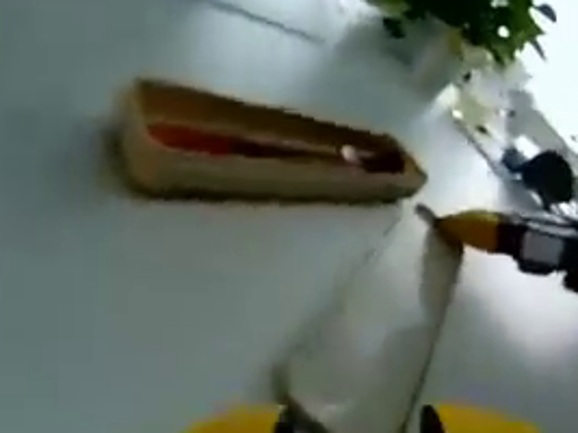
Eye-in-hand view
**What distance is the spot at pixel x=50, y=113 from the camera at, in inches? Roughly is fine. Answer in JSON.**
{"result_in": 7}

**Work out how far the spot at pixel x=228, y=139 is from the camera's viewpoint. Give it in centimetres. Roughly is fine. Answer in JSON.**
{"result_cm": 23}

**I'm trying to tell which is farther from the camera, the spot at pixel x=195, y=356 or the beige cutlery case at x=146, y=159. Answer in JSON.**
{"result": "beige cutlery case at x=146, y=159"}

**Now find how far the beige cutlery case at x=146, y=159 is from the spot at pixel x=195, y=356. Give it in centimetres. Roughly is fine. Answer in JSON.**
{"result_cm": 7}

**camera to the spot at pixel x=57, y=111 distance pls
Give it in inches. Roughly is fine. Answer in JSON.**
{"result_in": 7}

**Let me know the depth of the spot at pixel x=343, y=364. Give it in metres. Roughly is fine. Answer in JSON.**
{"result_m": 0.17}

